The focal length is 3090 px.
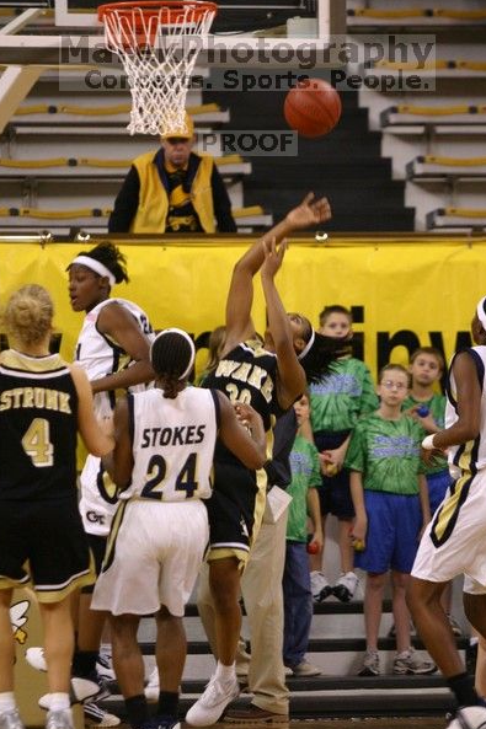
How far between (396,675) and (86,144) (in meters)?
9.36

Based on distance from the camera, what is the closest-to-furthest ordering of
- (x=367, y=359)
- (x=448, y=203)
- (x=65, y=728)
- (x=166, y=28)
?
1. (x=65, y=728)
2. (x=166, y=28)
3. (x=367, y=359)
4. (x=448, y=203)

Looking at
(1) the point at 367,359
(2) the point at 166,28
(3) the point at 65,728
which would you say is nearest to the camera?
(3) the point at 65,728

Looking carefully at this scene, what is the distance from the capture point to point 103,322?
49.6 feet

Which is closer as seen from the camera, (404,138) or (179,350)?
(179,350)

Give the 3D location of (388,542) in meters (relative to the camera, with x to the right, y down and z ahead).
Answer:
(0.81, 1.00, 17.23)

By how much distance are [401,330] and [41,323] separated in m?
7.42

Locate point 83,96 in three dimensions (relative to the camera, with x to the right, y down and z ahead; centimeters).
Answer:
(-134, -225, 2586)

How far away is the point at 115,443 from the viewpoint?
12.3 m

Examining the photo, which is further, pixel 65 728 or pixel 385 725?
pixel 385 725

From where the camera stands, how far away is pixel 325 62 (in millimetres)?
14986

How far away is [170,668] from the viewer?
41.0 feet

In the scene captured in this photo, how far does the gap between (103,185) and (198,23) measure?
968 centimetres

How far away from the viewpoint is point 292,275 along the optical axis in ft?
61.8

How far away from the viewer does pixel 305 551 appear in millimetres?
16888

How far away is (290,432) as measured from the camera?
15.9 metres

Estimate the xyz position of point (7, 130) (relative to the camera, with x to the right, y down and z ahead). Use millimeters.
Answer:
(-1895, -1885, 24891)

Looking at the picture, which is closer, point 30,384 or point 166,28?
point 30,384

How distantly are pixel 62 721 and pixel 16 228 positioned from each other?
12.2m

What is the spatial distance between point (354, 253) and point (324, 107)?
1640 millimetres

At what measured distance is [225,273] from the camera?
18656 mm

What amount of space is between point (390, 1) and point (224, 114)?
370 cm

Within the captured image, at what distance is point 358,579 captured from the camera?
18.2m
